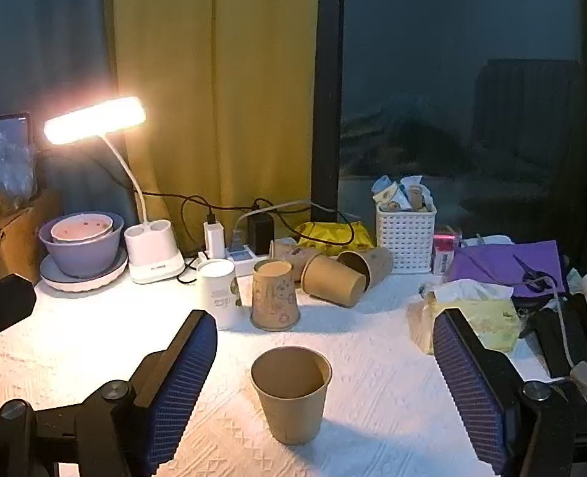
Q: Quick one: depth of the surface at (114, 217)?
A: 663 millimetres
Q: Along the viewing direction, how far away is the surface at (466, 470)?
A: 283 millimetres
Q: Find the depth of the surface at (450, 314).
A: 106 millimetres
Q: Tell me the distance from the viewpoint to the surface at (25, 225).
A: 547 millimetres
